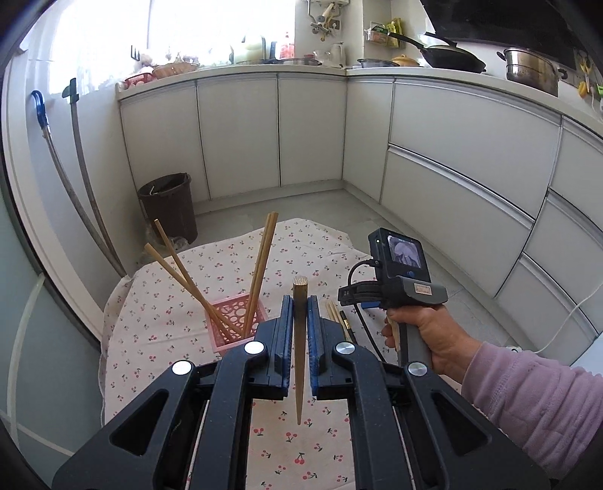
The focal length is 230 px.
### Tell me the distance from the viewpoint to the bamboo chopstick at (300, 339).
12.1 cm

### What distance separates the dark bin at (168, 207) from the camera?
83.0 cm

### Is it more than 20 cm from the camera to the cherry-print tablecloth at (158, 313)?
yes

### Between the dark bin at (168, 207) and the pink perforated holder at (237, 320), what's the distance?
73.7 cm

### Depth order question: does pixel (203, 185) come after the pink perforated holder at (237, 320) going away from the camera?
yes

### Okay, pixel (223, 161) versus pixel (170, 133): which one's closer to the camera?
pixel (170, 133)

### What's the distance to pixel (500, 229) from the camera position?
53.6 cm

